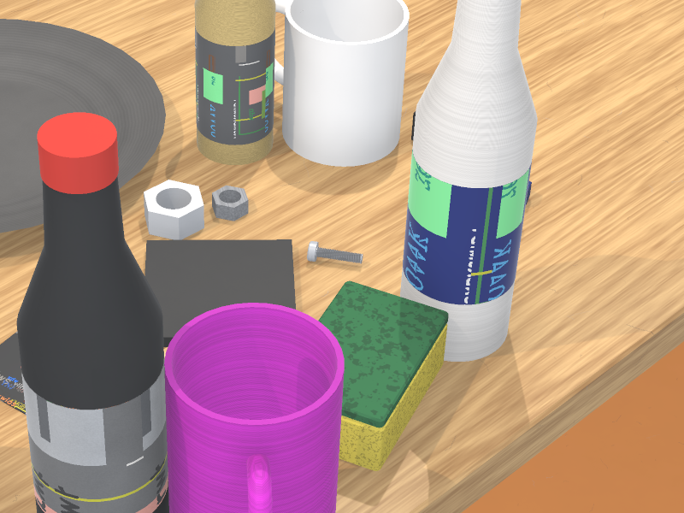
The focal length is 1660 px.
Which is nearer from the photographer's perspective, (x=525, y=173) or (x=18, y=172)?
(x=525, y=173)

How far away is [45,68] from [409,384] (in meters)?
0.382

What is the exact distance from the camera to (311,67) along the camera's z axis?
976 millimetres

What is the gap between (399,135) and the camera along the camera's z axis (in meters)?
1.038

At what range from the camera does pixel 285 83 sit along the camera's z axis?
1009mm

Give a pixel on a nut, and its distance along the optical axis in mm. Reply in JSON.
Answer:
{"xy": [173, 209], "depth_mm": 945}

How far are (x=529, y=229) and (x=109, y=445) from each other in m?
0.360

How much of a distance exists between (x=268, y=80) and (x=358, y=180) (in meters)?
0.082

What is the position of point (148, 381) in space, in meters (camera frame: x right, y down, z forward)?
(-0.080, 0.052, 0.688)

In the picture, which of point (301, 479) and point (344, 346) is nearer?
point (301, 479)

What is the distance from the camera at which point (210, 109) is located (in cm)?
98.9

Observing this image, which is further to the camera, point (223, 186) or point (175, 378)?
point (223, 186)

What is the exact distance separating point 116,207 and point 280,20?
1.704 feet

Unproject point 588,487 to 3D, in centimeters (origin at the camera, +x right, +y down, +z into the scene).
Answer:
(28.6, 26.8, 192.6)

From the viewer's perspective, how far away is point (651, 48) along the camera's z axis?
113.6cm

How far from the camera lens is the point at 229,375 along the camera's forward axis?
0.757 meters

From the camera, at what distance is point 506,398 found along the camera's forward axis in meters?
0.861

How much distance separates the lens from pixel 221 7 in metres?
0.945
